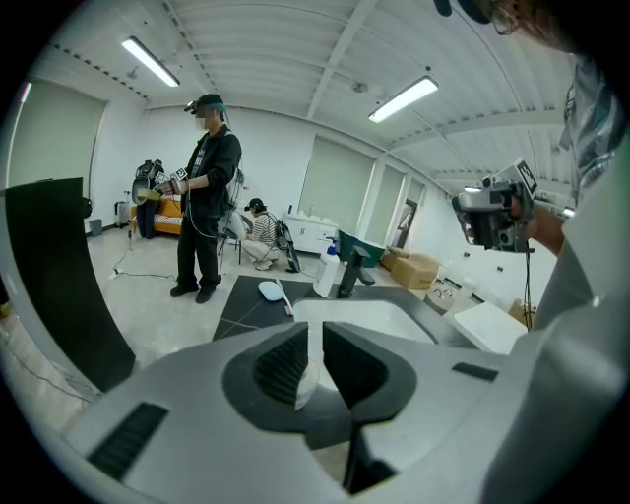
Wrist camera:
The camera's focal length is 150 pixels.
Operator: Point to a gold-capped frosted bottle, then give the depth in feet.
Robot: There isn't a gold-capped frosted bottle in this view.
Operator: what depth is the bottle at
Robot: Roughly 1.5 ft from the viewpoint.
